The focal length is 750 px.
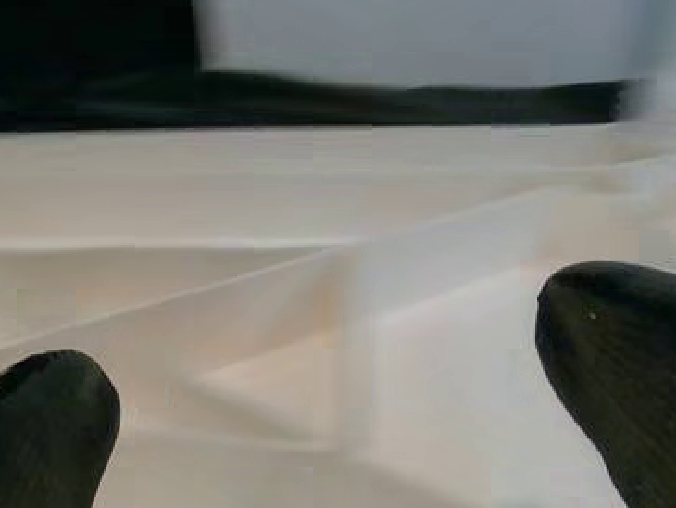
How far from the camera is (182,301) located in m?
0.269

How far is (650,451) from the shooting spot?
0.079 m

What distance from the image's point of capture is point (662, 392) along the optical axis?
3.13 inches

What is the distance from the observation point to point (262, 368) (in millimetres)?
274
